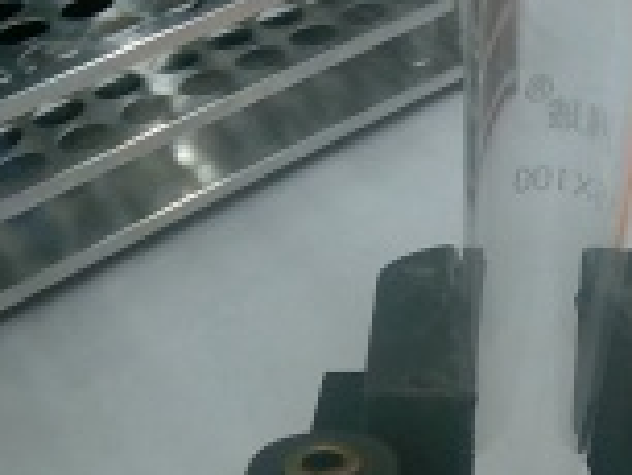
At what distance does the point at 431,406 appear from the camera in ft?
0.247

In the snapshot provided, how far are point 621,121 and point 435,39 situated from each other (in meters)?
0.318

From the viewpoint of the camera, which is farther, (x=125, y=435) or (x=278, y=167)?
(x=278, y=167)

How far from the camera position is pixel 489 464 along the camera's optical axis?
8.8cm

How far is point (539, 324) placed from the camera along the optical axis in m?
0.078

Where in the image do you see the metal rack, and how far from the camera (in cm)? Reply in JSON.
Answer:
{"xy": [105, 109], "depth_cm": 33.4}

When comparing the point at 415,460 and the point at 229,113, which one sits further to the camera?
the point at 229,113

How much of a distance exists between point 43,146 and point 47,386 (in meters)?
0.083

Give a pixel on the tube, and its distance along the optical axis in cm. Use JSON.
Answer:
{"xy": [567, 88], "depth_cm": 6.5}

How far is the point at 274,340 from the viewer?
0.948 ft

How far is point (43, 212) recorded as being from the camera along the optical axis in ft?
1.106

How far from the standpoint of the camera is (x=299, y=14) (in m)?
0.358

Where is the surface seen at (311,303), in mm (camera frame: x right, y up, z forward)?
(-1, -22, 299)

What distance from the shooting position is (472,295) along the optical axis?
0.081 meters

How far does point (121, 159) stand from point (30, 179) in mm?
29

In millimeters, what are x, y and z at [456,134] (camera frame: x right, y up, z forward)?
(57, 41, 362)

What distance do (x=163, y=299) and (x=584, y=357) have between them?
0.248m

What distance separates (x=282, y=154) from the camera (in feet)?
1.154
